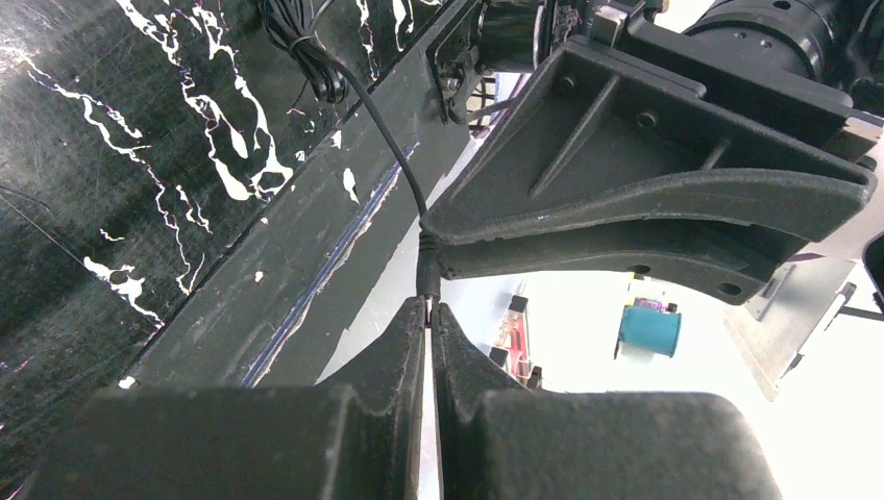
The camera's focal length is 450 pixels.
**Question:** For this frame, decide whether the end effector is aligned with the black power lead at (326, 73) to within 2 centimeters.
A) Yes B) No
**Answer:** B

**Question:** would 30 centimeters of forward travel leave the gripper short of the black power lead at (326, 73)
A) No B) Yes
**Answer:** A

